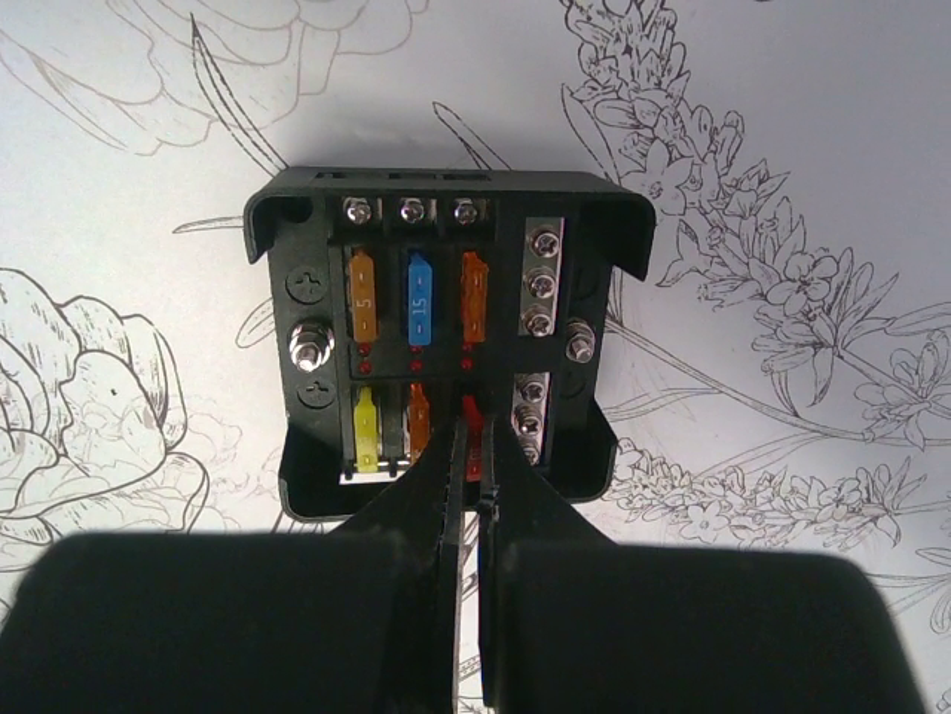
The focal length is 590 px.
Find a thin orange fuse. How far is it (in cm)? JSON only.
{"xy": [473, 268], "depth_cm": 13.2}
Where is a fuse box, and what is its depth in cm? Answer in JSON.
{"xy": [453, 298], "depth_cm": 13.9}
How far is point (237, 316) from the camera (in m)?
0.158
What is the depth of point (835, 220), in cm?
17.5
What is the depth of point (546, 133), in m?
0.150
